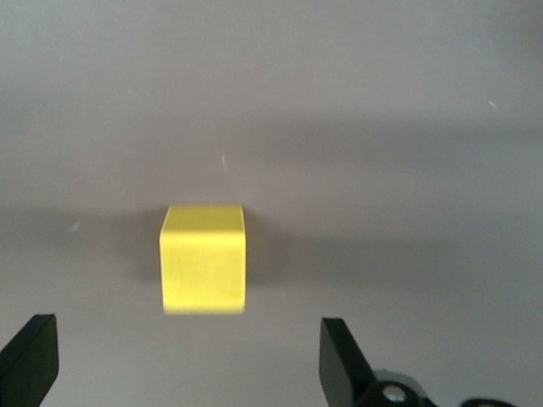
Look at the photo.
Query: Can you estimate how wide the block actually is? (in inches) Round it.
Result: 2
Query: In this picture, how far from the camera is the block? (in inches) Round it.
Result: 10
